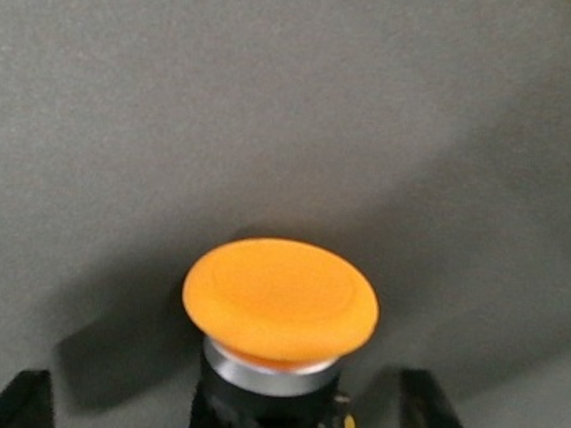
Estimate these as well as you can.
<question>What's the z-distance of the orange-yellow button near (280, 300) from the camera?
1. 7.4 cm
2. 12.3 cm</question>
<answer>2</answer>
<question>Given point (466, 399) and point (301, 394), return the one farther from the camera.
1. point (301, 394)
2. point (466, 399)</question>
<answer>2</answer>
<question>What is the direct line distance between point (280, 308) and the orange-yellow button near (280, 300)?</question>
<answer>0.2 cm</answer>
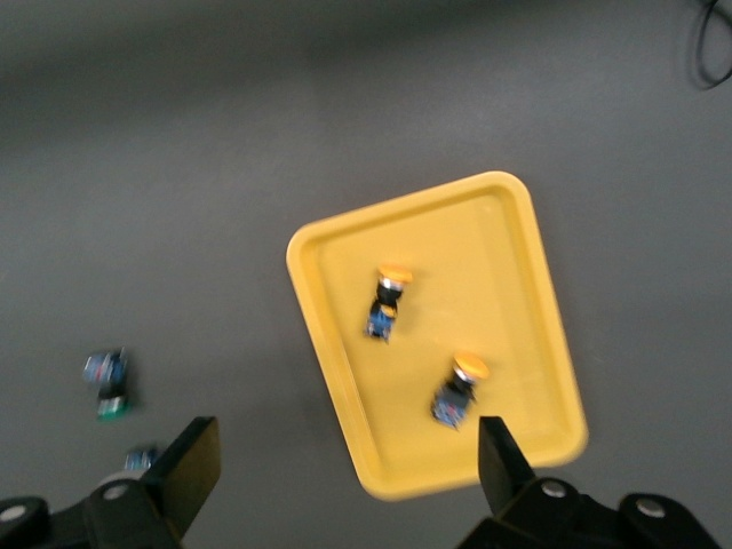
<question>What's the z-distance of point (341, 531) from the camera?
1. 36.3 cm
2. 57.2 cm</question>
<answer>2</answer>
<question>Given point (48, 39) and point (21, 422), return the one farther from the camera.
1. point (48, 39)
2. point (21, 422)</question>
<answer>2</answer>
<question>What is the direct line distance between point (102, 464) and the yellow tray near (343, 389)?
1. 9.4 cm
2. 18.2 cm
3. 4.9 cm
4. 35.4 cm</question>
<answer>4</answer>
